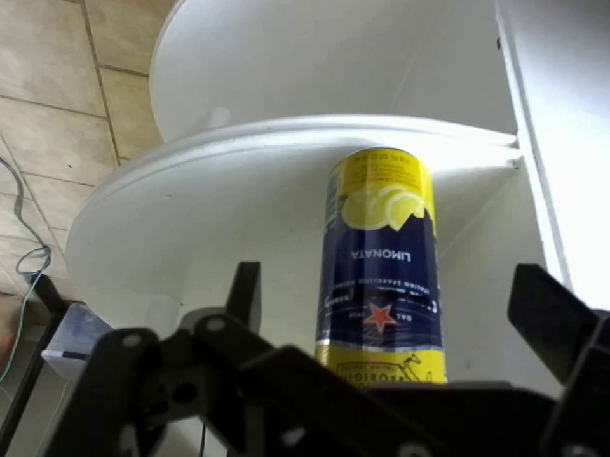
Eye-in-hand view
> depth from camera for the white curved corner shelf near (173, 209)
Approximately 319 mm.
> Given 300 mm, is the can near (382, 273) nearer the camera than that? True or false?
True.
> Which is farther from the spot the photo was taken from, the point at (342, 436) or the point at (342, 308)?
The point at (342, 308).
> From the camera, how far is the point at (204, 412)?
Approximately 115 mm.
